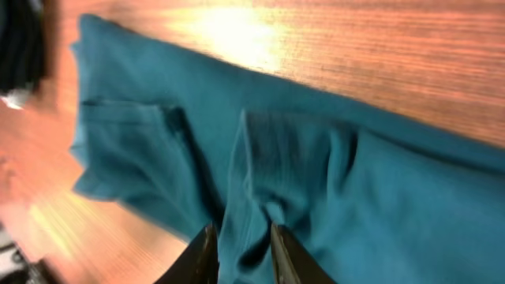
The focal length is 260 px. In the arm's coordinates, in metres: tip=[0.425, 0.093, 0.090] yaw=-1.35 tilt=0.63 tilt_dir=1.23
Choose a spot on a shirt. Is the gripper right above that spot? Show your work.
Shirt: pixel (331, 181)
Spot straight below the gripper: (324, 179)
Offset right in the picture ≈ 0.005 m
Offset up in the picture ≈ 0.000 m
Picture right, in the arm's axes = (cos(yaw), sin(yaw)) = (cos(-1.35), sin(-1.35)) = (0.219, -0.976)
Picture up, in the arm's axes = (-sin(yaw), cos(yaw)) = (0.976, 0.219)
Move = offset right * picture right + offset up * picture up = 0.005 * (0.219, -0.976) + 0.000 * (0.976, 0.219) = (0.001, -0.005) m
Goal = tip + move = (0.425, 0.093) + (0.001, -0.005) = (0.426, 0.088) m
Distance to move = sqrt(0.001^2 + (-0.005)^2) = 0.005 m
Lined up (within 0.02 m)? 0.005 < 0.02, so yes
